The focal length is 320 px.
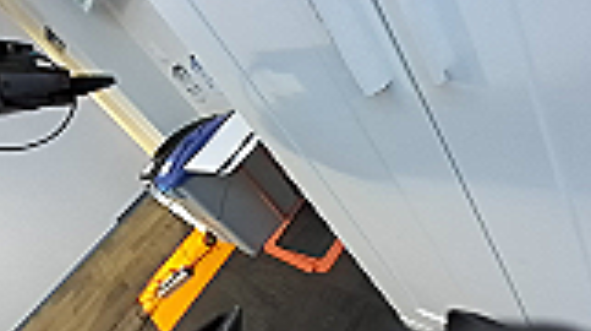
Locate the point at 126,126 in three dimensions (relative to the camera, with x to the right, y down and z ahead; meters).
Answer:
(-1.071, -0.244, 2.009)

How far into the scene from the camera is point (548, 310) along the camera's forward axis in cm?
52.4

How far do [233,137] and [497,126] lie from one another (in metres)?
1.102

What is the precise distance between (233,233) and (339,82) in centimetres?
131.9

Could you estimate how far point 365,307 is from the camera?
118.3 cm

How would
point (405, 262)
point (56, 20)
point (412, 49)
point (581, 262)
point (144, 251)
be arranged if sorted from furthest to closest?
point (144, 251), point (56, 20), point (405, 262), point (581, 262), point (412, 49)

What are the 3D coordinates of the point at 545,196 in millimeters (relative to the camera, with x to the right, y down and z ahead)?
(285, 36, 370)

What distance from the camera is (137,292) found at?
82.59 inches

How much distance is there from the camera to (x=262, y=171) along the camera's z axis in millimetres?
1675

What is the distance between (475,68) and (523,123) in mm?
74

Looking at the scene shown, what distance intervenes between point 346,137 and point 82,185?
194.7 centimetres

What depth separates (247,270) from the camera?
66.04 inches

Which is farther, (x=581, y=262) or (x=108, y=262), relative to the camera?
(x=108, y=262)

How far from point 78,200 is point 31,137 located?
1.403 ft

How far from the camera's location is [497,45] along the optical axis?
0.289 metres

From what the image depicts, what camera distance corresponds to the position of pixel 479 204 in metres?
0.444

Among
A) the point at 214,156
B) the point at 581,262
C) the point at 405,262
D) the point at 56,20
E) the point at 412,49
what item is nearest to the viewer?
the point at 412,49

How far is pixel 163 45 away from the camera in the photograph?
171.0 centimetres

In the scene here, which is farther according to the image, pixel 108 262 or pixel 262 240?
pixel 108 262

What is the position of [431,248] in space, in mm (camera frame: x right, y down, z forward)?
(256, 156, 610)

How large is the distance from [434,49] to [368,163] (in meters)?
0.237

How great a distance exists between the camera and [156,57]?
182.9 cm

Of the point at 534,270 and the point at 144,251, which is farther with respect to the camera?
the point at 144,251
